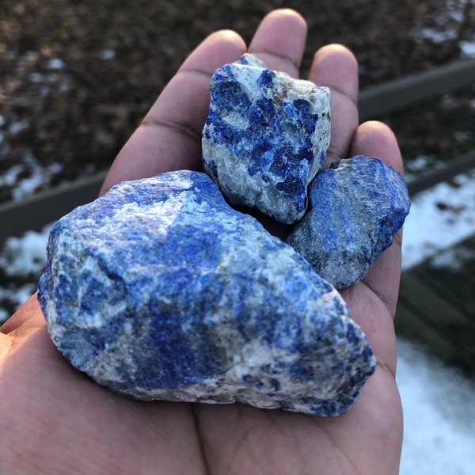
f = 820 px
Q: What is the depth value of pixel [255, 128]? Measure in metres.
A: Approx. 0.234 metres
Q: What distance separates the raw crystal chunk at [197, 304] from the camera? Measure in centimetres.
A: Approx. 19.7 centimetres
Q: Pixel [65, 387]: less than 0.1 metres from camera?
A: No
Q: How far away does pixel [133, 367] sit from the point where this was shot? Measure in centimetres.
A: Approx. 20.3 centimetres
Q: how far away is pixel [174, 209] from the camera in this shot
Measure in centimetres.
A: Approx. 21.5 centimetres
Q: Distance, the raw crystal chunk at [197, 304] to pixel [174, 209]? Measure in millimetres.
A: Approx. 30 millimetres
